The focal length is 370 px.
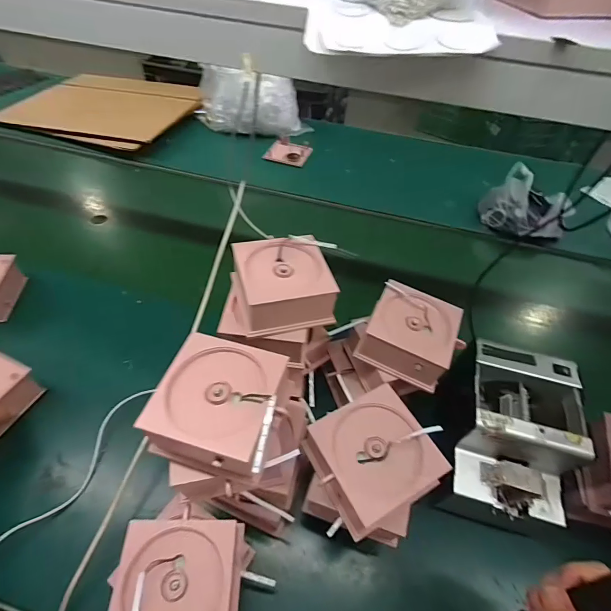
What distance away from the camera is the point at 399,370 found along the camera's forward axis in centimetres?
46.6

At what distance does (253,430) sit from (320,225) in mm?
797

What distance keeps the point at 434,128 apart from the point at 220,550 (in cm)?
190.3

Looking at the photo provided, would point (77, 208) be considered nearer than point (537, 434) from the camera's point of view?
No

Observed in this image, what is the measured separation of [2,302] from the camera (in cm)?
61.3

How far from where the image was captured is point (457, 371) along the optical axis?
52.2 cm

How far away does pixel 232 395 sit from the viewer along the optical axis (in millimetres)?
340

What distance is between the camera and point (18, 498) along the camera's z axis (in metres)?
0.519

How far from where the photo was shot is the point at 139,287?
0.705 meters

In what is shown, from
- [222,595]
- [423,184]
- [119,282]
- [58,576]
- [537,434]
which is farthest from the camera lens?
[423,184]

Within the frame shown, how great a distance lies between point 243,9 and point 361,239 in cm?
69.3

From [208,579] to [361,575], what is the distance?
19.7 centimetres

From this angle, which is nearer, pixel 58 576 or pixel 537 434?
pixel 537 434

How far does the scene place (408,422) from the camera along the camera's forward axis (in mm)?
388

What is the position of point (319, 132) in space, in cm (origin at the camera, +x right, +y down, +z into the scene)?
(4.0, -48.3, 104.0)

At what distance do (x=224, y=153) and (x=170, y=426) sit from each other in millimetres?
881

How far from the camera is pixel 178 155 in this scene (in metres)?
1.005

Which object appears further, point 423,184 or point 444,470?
point 423,184

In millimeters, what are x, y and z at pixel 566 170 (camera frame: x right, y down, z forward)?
(561, -289, 801)

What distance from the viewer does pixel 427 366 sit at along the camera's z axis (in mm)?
439

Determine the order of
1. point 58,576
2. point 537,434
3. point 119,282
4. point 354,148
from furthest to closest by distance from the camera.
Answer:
point 354,148 → point 119,282 → point 58,576 → point 537,434

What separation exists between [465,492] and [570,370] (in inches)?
7.60

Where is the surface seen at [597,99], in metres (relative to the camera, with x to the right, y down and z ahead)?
(0.264, -0.186, 0.336)
